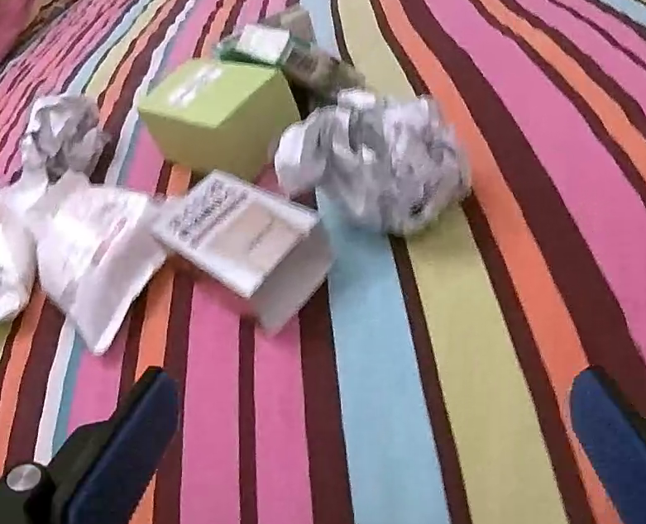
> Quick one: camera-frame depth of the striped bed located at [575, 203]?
Looking through the camera, the striped bed located at [575, 203] is about 21.4 cm away.
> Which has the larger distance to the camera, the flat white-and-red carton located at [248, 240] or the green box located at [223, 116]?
Between the flat white-and-red carton located at [248, 240] and the green box located at [223, 116], the more distant from the lens is the green box.
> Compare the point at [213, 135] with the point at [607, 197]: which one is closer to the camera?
Comparing the point at [213, 135] and the point at [607, 197], the smaller distance from the camera belongs to the point at [607, 197].
